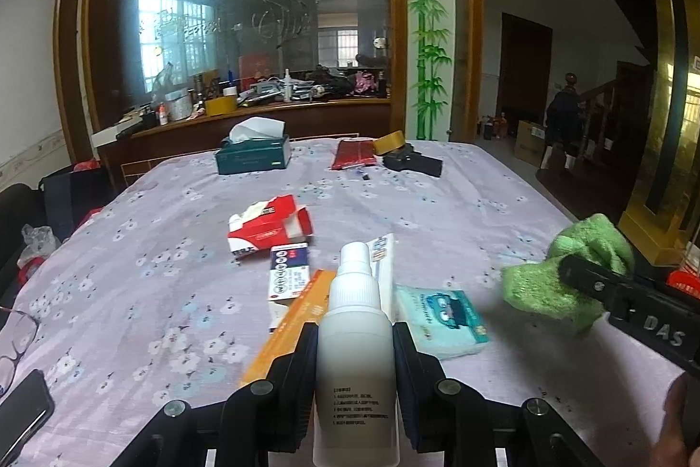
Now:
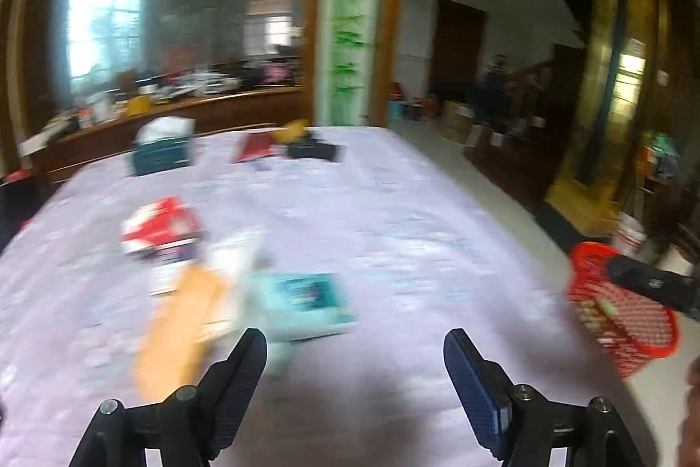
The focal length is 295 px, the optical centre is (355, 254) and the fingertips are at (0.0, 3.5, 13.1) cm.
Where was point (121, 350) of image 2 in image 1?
[218, 358]
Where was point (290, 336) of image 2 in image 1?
[442, 353]
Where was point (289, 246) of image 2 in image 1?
[414, 259]
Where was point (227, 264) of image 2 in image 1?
[373, 275]
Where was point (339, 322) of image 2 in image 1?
[483, 341]
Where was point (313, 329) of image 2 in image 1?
[462, 347]
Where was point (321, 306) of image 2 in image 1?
[465, 324]
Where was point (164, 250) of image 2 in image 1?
[273, 253]
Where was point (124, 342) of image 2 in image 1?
[222, 349]
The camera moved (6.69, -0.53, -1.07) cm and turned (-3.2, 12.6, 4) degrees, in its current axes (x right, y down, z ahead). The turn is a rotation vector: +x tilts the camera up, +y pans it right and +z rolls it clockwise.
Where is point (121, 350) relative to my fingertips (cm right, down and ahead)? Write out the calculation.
Same point in image 1: (218, 358)
Lens distortion: too large to triangulate
Depth ≈ 19.6 cm
Right of the camera ≈ -21.6 cm
Down from the camera ≈ 8.8 cm
Offset = (right, down, depth) - fingertips = (-21.6, 8.8, 19.6) - (0.0, 3.5, 13.1) = (-21.6, 5.3, 6.5) cm
Between the fingers? no
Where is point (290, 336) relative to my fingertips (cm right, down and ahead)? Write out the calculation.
Same point in image 1: (442, 353)
Lens distortion: too large to triangulate
Depth ≈ 21.2 cm
Right of the camera ≈ -4.9 cm
Down from the camera ≈ 6.1 cm
Offset = (right, down, depth) - fingertips = (-4.9, 6.1, 21.2) - (0.0, 3.5, 13.1) = (-4.9, 2.6, 8.1) cm
Between the fingers? no
